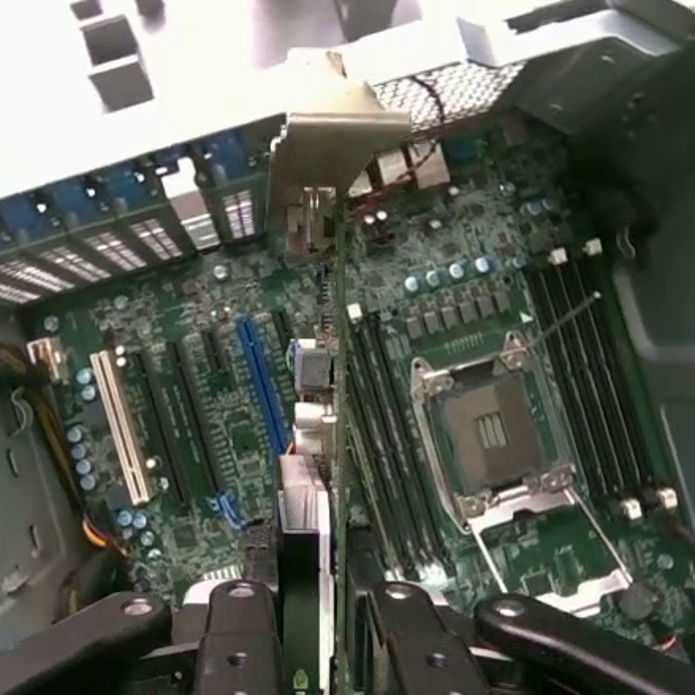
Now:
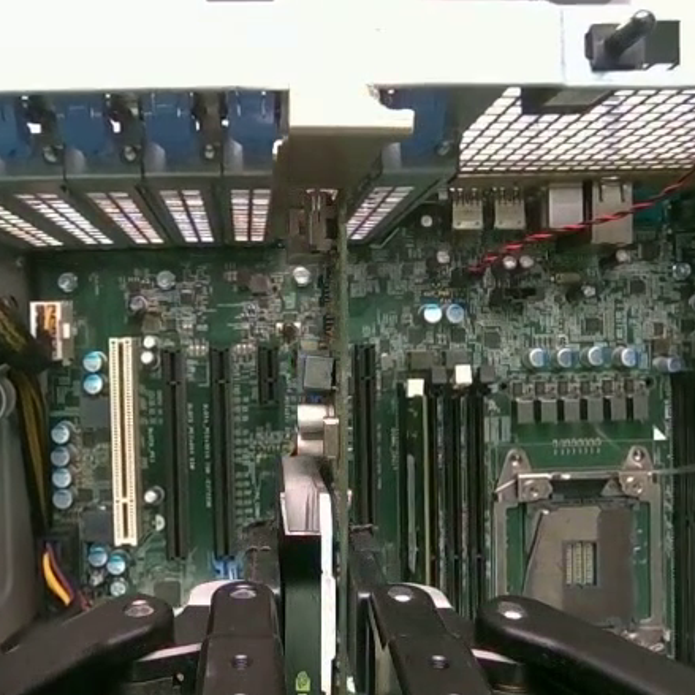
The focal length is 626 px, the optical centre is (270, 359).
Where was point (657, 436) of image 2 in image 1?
[525, 318]
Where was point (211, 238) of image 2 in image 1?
[144, 263]
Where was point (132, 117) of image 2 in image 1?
[52, 199]
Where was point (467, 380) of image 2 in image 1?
[359, 314]
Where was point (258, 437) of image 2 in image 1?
[220, 400]
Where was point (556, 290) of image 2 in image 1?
[415, 230]
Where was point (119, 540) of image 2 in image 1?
[136, 499]
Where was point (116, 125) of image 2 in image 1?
[41, 207]
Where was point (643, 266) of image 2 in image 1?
[478, 193]
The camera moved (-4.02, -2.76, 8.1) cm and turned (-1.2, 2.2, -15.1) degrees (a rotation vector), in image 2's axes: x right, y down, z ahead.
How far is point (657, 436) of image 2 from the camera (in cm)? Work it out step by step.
In image 1: (525, 318)
Lens distortion: small
With the camera's turn undone = (525, 318) rotated by (1.2, -2.2, 15.1) degrees = (501, 369)
Shift in x = 501 - 657 = -156 px
Pixels from centre = 501 - 270 = 231 px
Depth = (focal length * move right - pixels from centre * move ahead) / shift = (626 * (-4.02) - 231 * 8.1) / (-156) = (-2516.52 - 1871.1) / (-156) = -4387.62 / (-156) = 28.1 cm
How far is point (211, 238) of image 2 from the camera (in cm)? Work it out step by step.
In image 1: (144, 263)
Lens distortion: small
With the camera's turn undone = (144, 263) rotated by (1.2, -2.2, 15.1) degrees = (150, 216)
Shift in x = 150 - 211 = -61 px
Pixels from centre = 150 - 270 = -120 px
Depth = (focal length * move right - pixels from centre * move ahead) / shift = (626 * (-4.02) - (-120) * 8.1) / (-61) = (-2516.52 - (-972)) / (-61) = -1544.52 / (-61) = 25.3 cm
